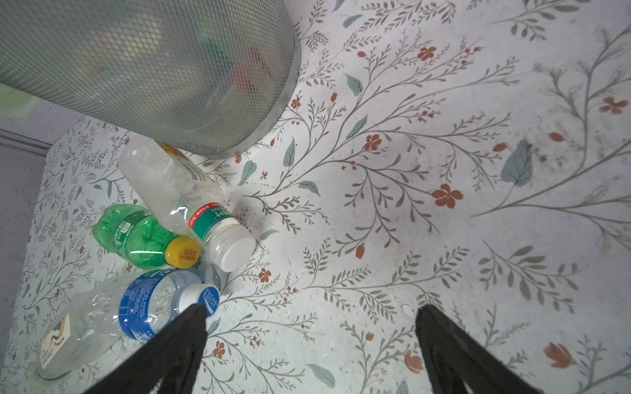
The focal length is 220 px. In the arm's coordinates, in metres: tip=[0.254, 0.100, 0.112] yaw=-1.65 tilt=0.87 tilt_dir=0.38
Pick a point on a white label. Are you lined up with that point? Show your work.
White label: at (55, 342)
Where the gripper would land, going straight down: (368, 290)
Gap right in the picture: about -0.351 m
Gap up in the picture: about -0.060 m
Picture right, in the arm's axes = (cos(yaw), sin(yaw)) = (cos(-1.65), sin(-1.65)) = (-0.079, -0.997)
Picture up, in the arm's axes = (-sin(yaw), cos(yaw)) = (0.997, -0.079)
Move = gap right * picture right + gap up * picture up = -0.351 * (-0.079, -0.997) + (-0.060) * (0.997, -0.079) = (-0.032, 0.355) m
New position = tip + move = (0.254, 0.100) + (-0.032, 0.355) = (0.222, 0.455) m
Length of the move = sqrt((-0.032)^2 + 0.355^2) = 0.356 m
Lined up (within 0.02 m)? 0.356 >= 0.02, so no
